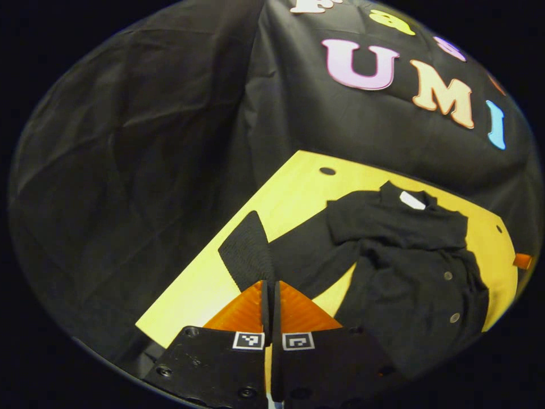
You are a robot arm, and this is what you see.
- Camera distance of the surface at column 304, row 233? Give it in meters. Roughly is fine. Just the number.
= 0.31
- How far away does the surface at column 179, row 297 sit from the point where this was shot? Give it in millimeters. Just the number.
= 207
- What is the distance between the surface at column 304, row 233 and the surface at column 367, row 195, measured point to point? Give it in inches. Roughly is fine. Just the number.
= 7
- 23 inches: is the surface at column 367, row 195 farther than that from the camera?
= No
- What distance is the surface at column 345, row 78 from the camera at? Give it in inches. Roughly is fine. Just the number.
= 19
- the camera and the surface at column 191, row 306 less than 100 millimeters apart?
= No
